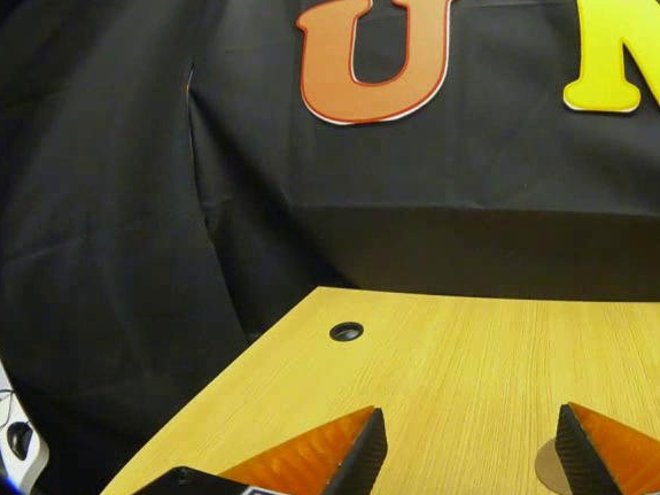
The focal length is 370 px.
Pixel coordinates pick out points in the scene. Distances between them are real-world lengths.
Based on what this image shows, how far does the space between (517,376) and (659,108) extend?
0.465 m

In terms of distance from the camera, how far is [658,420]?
202 mm

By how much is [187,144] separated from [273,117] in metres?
0.195

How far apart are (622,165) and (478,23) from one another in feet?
1.106

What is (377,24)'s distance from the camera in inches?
20.15

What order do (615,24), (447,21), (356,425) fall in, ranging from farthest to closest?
(447,21)
(615,24)
(356,425)

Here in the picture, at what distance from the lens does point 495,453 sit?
25.2 cm

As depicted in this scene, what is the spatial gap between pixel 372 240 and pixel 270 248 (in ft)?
0.735

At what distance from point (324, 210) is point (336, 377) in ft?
1.049

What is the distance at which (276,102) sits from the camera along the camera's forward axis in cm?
61.4

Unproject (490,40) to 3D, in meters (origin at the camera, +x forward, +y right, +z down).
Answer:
(0.431, 0.202, -0.362)

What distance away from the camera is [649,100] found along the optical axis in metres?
0.321

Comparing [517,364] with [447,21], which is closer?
[517,364]

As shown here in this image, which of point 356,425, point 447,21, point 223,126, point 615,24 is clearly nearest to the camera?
point 356,425

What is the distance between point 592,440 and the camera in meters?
0.083

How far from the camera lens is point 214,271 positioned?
2.368ft

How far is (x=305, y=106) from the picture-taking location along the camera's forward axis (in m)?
0.600

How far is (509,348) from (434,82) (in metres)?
0.451

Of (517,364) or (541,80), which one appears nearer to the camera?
(517,364)

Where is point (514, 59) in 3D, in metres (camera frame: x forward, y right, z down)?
(0.420, 0.237, -0.324)

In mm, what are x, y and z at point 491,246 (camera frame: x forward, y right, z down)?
(496, 236, -3)

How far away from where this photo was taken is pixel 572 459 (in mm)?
89
